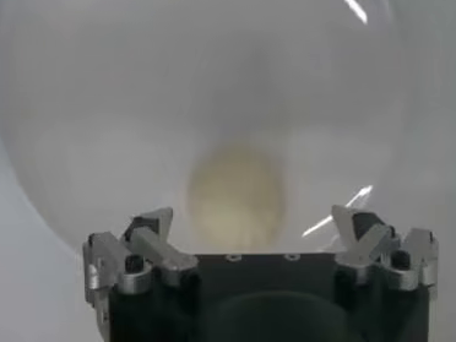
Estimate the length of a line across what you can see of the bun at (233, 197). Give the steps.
Physical span ≈ 8.5 cm
Opposite edges: (186, 197), (286, 197)
Span in pixels = 286 − 186 = 100 px
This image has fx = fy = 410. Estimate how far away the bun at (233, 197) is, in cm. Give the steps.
Depth = focal length × physical span / span in pixels = 410 × 8.5 / 100 = 34.9 cm
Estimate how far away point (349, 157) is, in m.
0.36
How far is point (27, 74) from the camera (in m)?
0.29
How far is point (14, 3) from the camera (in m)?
0.28
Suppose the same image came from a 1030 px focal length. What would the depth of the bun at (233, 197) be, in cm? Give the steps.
Depth = focal length × physical span / span in pixels = 1030 × 8.5 / 100 = 87.5 cm
